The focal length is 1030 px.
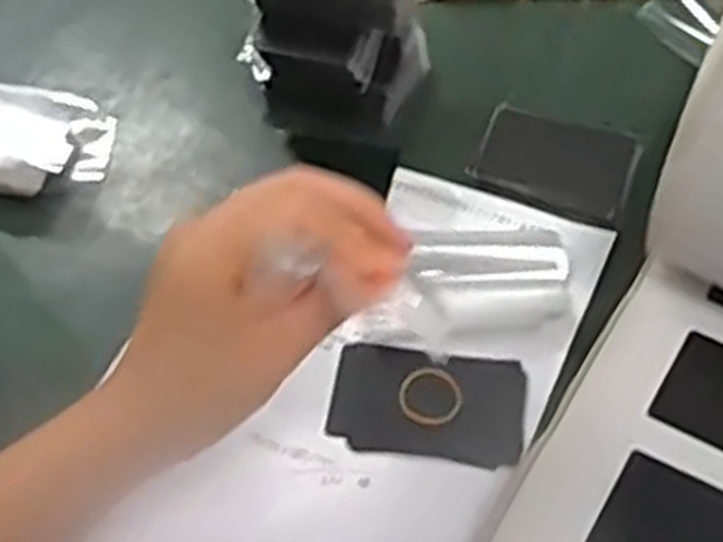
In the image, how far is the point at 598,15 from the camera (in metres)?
0.672

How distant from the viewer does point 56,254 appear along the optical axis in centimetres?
59.8

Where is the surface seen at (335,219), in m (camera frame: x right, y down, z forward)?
(-0.008, -0.018, 0.377)

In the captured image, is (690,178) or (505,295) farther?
(505,295)

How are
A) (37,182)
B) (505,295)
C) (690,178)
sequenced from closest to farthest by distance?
(690,178)
(505,295)
(37,182)

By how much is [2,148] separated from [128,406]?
275 mm

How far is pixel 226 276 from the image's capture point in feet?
1.228

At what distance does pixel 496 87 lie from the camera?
0.628m

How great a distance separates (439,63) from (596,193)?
133 millimetres

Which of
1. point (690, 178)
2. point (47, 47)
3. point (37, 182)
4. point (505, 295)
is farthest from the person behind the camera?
point (47, 47)

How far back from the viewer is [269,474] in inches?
19.54

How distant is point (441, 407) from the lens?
51.0 centimetres

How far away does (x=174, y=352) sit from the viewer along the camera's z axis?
0.385m

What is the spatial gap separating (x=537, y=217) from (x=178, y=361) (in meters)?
0.261

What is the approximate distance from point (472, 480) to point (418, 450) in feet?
0.102

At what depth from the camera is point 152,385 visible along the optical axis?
1.275 feet

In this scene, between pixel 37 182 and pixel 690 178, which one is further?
pixel 37 182

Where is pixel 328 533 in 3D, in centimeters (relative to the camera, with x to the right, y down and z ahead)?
(-1.5, 12.2, 47.7)

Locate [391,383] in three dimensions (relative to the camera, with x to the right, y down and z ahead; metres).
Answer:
(0.015, 0.057, 0.521)

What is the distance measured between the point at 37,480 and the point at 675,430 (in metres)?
0.266

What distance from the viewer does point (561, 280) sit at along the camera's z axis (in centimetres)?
54.7

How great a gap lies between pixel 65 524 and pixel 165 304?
0.305 feet
